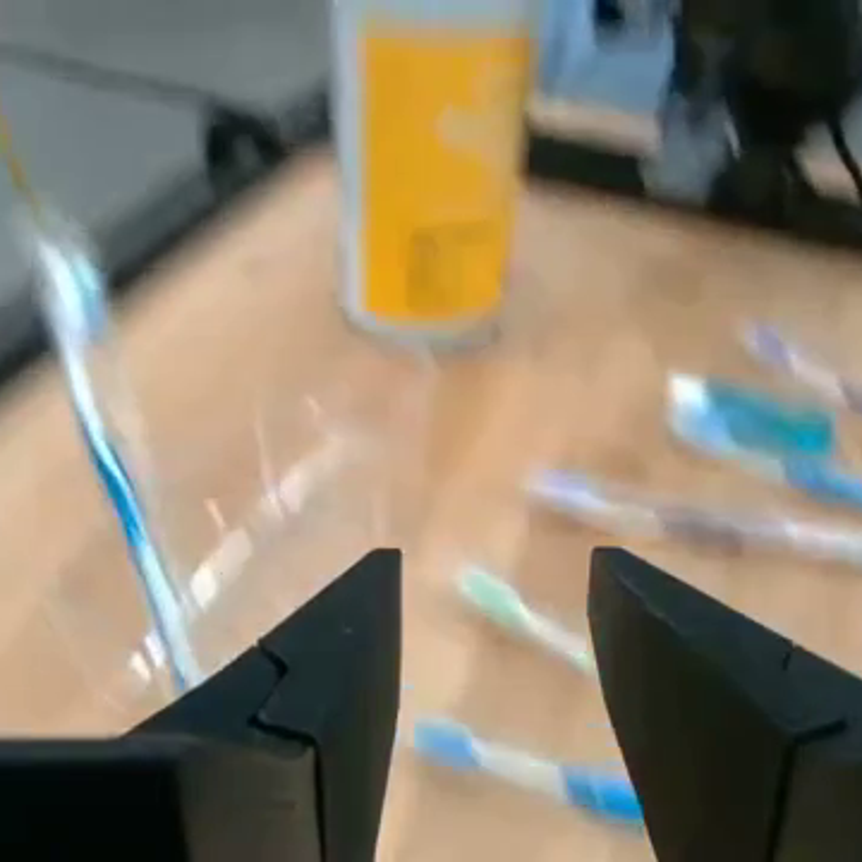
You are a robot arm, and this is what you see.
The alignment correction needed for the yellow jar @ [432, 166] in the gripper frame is 0.5 centimeters left and 5.1 centimeters up.
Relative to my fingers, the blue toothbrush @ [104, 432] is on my left.
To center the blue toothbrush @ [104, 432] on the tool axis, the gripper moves 17.9 centimeters left and 8.2 centimeters down.
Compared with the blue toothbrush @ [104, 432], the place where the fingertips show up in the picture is lower.
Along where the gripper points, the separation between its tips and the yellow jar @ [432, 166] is 32.2 centimeters.
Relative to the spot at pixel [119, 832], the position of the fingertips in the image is higher.
